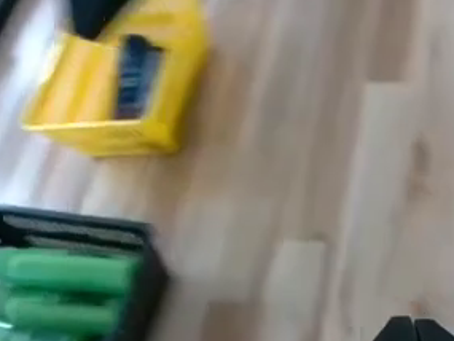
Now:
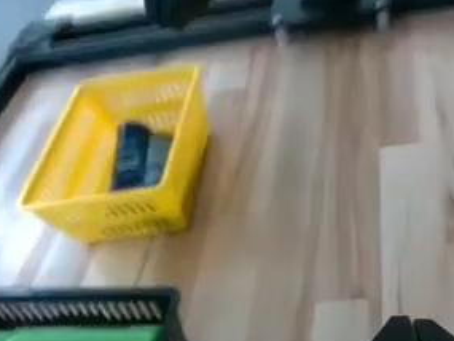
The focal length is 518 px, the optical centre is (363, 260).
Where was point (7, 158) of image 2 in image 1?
[24, 56]
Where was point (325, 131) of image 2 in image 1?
[318, 58]
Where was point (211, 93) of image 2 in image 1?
[215, 1]
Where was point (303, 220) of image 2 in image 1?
[282, 155]
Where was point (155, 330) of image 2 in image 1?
[133, 261]
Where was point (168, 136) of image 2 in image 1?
[166, 53]
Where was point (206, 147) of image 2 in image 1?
[204, 64]
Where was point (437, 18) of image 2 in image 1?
out of view
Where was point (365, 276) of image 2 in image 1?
[328, 219]
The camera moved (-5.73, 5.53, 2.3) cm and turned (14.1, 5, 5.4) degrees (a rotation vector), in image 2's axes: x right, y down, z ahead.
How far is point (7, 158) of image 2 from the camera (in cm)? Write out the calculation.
Match in image 1: (24, 56)
Lens distortion: too large to triangulate
Depth by eye ≈ 50.0 cm
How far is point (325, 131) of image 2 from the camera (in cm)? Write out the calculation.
Match in image 1: (318, 58)
Lens distortion: small
Without the rotation = (318, 58) rotated by (-14.1, -5, -5.4) degrees = (264, 200)
Disparity in y = 200 − 131 = 69 px
Pixels from centre = 200 − 260 = -60 px
Depth = (focal length × move down − pixels from centre × move ahead) / disparity = (518 × 5.53 − (-60) × 2.3) / 69 = (2864.54 − (-138)) / 69 = 3002.54 / 69 = 43.5 cm
